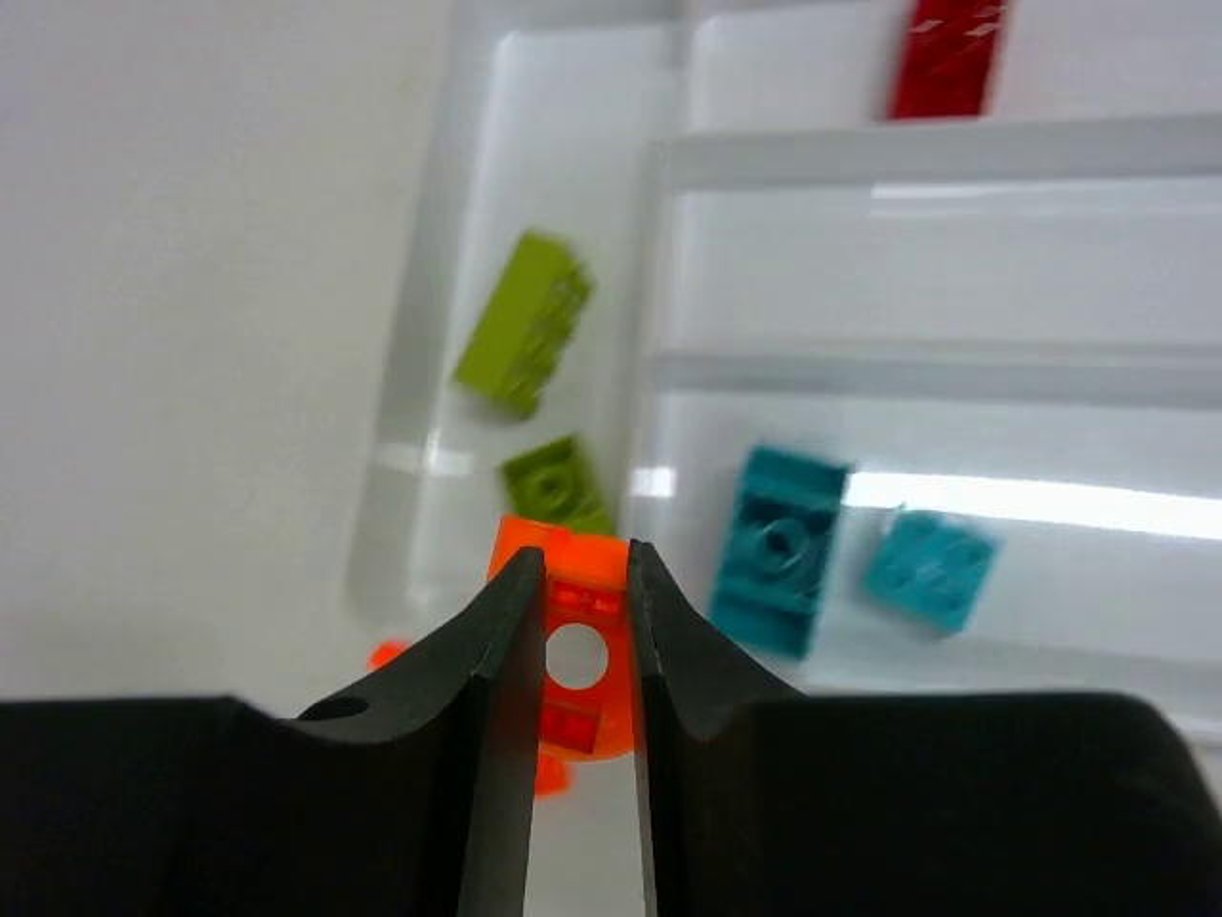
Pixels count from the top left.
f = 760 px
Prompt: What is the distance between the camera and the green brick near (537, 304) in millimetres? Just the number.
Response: 268

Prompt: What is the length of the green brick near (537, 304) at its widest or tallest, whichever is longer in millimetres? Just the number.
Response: 61

